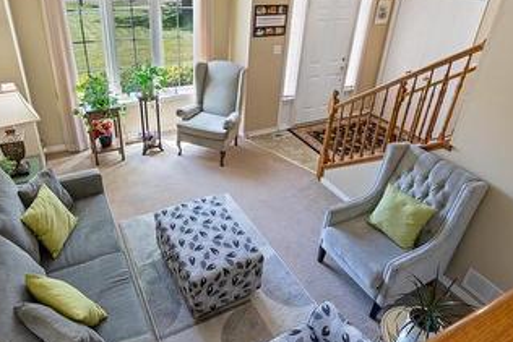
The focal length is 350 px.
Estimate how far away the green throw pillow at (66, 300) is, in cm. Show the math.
Edge pixels: (25, 277), (104, 319)
Real size ≈ 42.7 cm
Size in pixels = √((104 - 25)² + (319 - 277)²) = 89 px
Depth = focal length · real size / size in pixels = 350 · 42.7 / 89 = 167.9 cm
